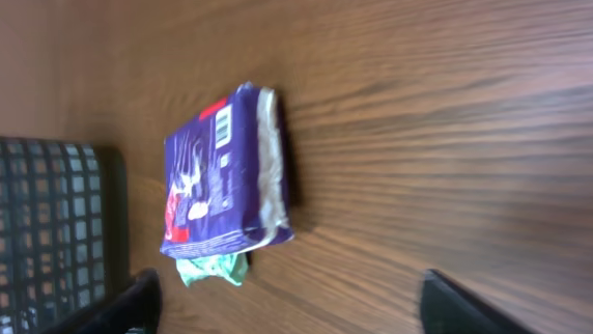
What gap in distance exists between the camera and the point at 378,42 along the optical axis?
0.245 meters

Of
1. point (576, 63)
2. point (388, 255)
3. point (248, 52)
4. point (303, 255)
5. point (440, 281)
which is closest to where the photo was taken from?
point (440, 281)

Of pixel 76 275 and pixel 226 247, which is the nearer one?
pixel 226 247

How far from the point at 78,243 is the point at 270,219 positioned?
0.393 m

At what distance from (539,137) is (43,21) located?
1.044 meters

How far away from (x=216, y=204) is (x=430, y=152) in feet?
0.541

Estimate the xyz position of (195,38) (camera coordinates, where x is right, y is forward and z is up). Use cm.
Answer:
(-12.1, 39.8, 15.4)

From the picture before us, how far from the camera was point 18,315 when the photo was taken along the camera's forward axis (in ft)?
1.441

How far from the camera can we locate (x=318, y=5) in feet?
0.910

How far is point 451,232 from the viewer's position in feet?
0.725

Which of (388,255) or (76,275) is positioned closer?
(388,255)

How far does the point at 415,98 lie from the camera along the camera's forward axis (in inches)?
9.07

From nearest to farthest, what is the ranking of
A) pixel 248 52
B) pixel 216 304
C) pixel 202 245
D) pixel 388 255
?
1. pixel 388 255
2. pixel 202 245
3. pixel 248 52
4. pixel 216 304

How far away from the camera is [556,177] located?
0.183m

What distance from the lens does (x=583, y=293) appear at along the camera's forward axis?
0.588ft

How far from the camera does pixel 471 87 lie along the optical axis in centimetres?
20.7

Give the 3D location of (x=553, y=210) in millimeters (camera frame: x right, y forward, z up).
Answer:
(140, 185, -23)

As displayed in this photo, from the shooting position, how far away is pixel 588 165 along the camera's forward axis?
17.4 cm

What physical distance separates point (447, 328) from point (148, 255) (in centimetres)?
52.6

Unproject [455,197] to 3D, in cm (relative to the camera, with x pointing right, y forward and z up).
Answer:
(10.2, 21.8, -2.0)

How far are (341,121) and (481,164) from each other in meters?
0.106

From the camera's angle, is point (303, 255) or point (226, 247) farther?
point (303, 255)

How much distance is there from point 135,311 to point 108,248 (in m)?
0.537
